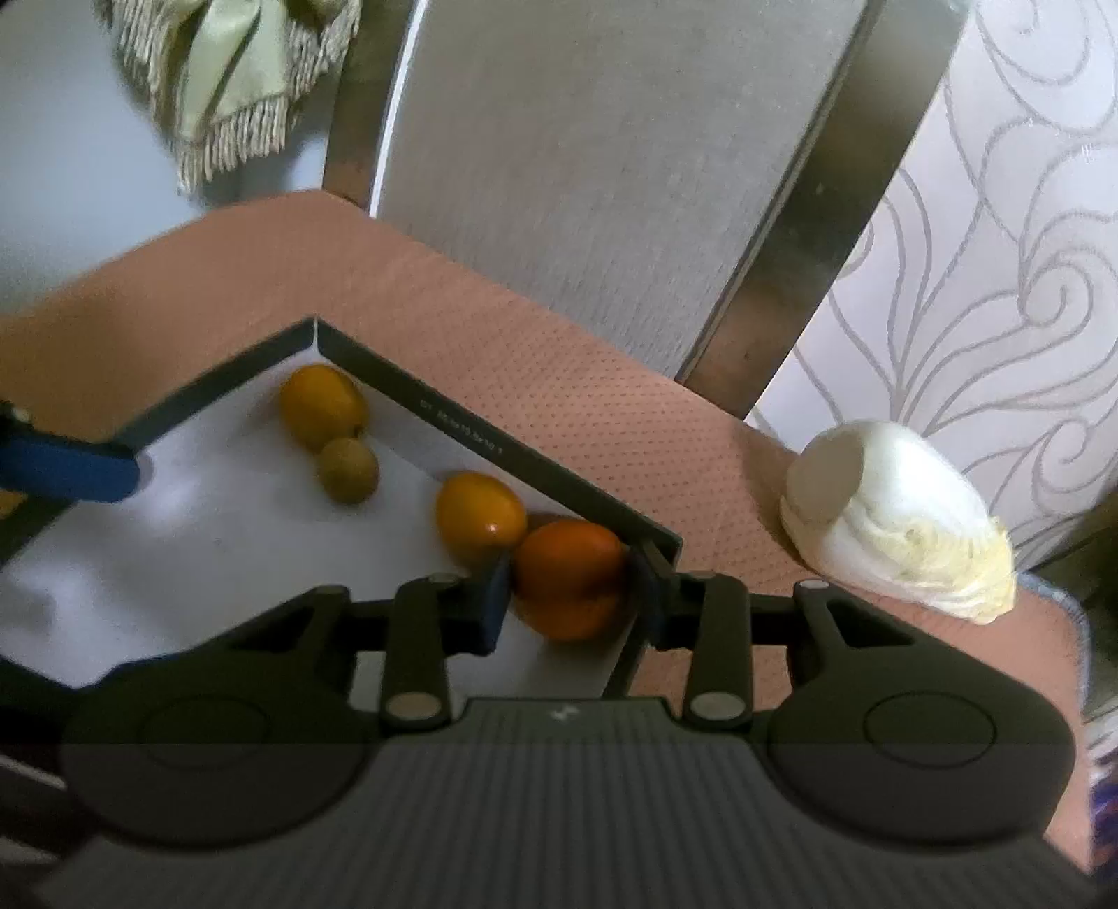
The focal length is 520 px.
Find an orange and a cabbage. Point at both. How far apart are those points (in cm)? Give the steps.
Orange: at (570, 576), depth ≈ 13.3 cm
Cabbage: at (901, 518), depth ≈ 19.7 cm
Difference across the image ≈ 15.0 cm
Depth difference = 19.7 - 13.3 = 6.4 cm
Straight-line distance = √(difference across the image² + depth difference²) = √(15.0² + 6.4²) = 16.3 cm
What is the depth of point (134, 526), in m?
0.138
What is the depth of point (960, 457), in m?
0.370
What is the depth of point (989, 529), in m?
0.214
